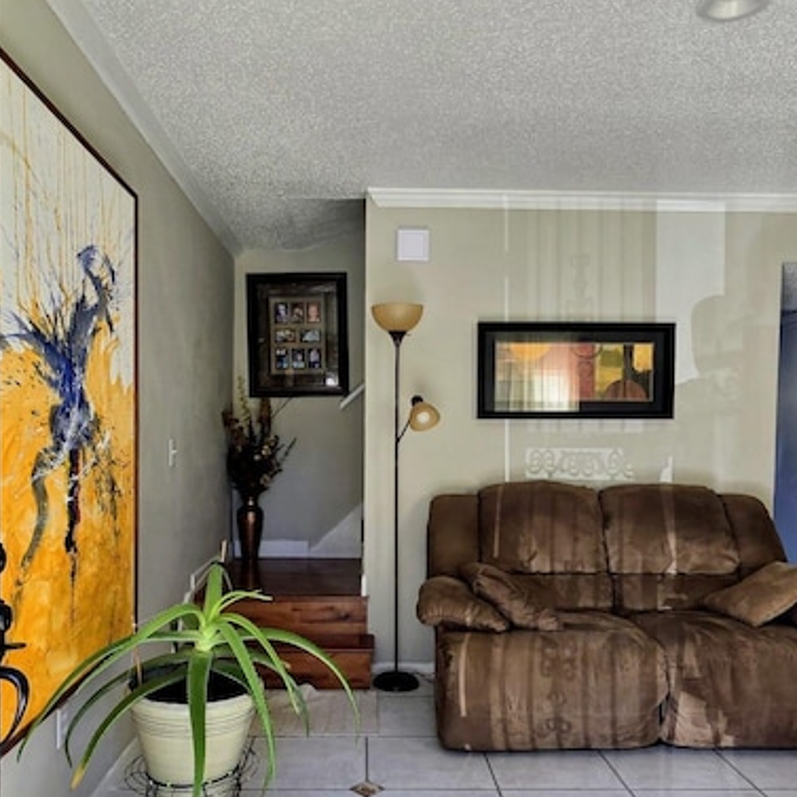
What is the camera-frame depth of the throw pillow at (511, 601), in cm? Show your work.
Edge pixels: (473, 562), (551, 631)
True size across the line of sight ≈ 43.4 cm
Size in pixels = √((551 - 473)² + (631 - 562)²) = 104 px
Focal length ≈ 760 px
Distance from the camera = focal length × true size / size in pixels = 760 × 43.4 / 104 = 317.2 cm
